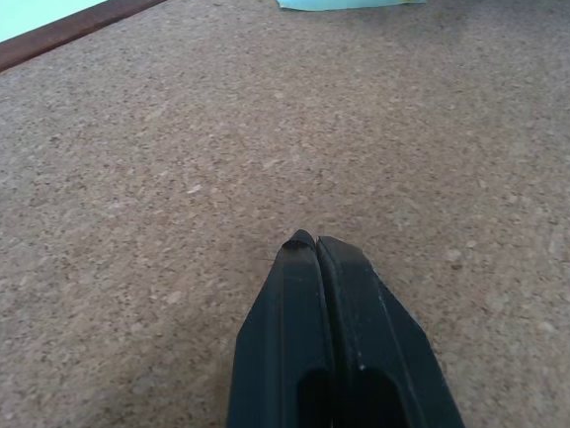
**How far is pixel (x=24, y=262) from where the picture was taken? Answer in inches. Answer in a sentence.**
The camera sees pixel (x=24, y=262) at a depth of 4.1 in.

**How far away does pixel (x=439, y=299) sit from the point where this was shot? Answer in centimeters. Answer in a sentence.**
The range from the camera to pixel (x=439, y=299) is 10.0 cm.

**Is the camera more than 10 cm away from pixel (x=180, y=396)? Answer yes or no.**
no

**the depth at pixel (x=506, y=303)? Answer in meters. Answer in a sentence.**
Looking through the camera, pixel (x=506, y=303) is about 0.099 m away.

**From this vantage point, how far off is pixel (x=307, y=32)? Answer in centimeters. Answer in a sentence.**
The depth of pixel (x=307, y=32) is 17.8 cm.

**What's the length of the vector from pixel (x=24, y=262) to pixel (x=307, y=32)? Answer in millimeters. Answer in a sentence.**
The distance of pixel (x=24, y=262) from pixel (x=307, y=32) is about 146 mm.

